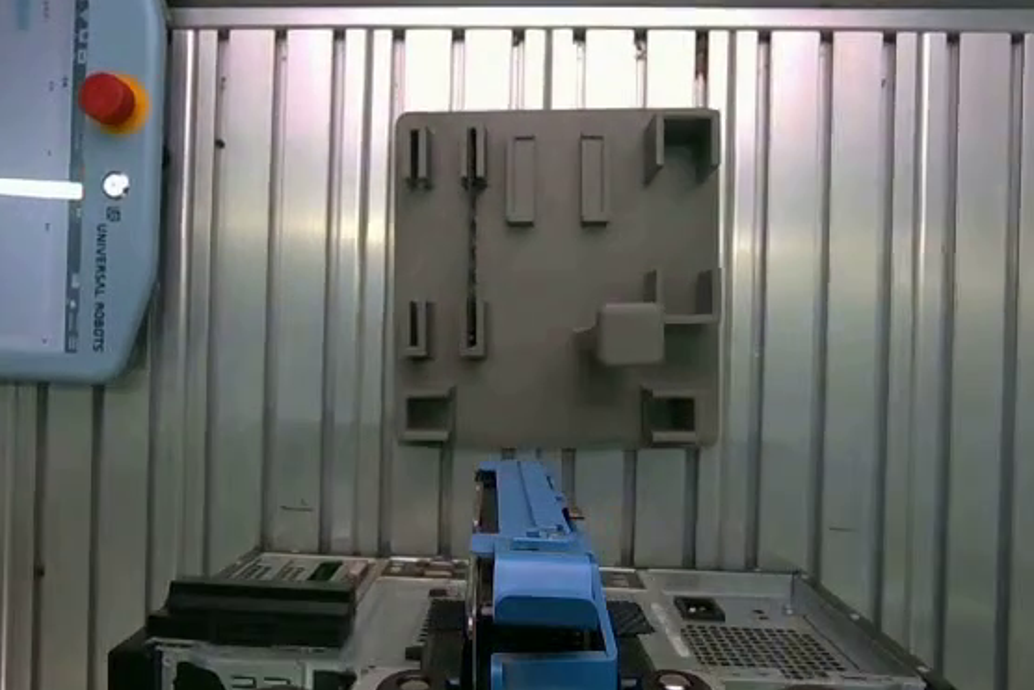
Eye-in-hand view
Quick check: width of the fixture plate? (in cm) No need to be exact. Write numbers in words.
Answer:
Twenty centimetres.
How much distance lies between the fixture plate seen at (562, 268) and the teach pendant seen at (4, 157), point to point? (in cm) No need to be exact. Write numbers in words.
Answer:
Thirty-six centimetres.
